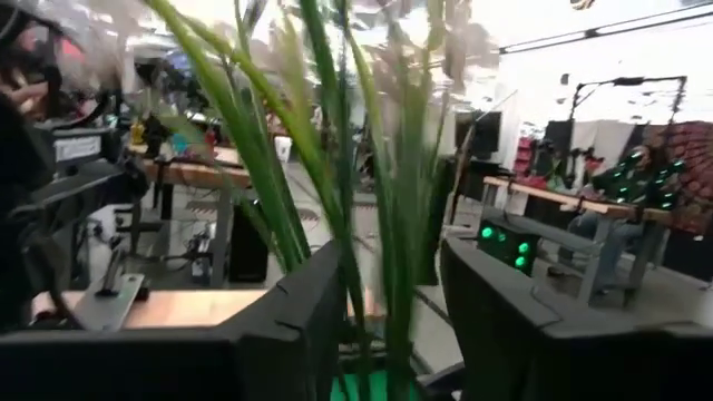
Query: Is pixel 283,295 more remote from the camera than pixel 245,293?
Result: no
Query: Is pixel 489,230 more remote from the camera than pixel 194,184?
Result: yes
Query: Is pixel 84,127 more remote from the camera than pixel 648,189?
Result: no
